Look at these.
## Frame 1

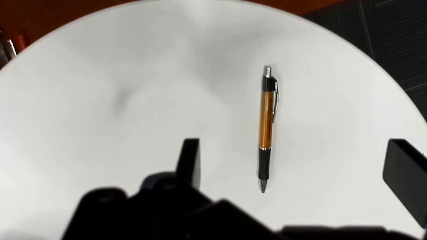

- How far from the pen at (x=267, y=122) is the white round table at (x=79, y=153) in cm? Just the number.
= 21
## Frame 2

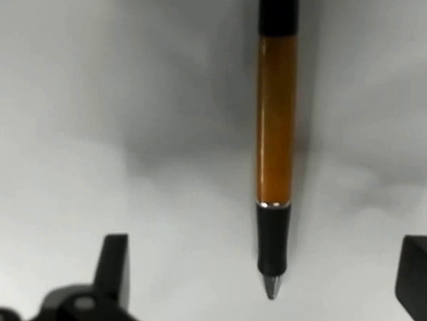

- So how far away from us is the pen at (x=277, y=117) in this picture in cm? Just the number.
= 18
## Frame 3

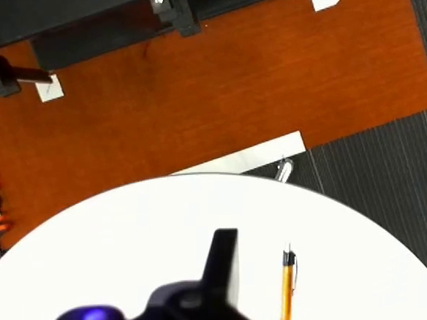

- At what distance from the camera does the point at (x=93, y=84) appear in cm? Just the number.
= 130
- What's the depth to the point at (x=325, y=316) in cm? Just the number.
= 57
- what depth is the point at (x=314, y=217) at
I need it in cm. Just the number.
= 56
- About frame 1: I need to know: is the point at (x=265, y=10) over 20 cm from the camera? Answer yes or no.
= yes
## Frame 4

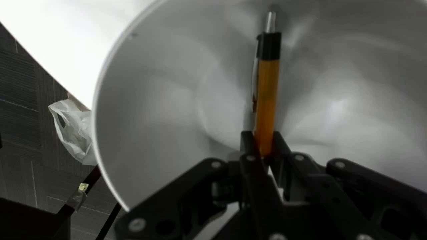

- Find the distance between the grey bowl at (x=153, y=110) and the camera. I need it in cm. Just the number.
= 14
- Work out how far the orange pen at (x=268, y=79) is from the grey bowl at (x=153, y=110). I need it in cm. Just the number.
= 7
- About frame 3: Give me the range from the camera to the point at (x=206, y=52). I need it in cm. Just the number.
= 127
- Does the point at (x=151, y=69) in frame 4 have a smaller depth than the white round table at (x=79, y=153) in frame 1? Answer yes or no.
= yes
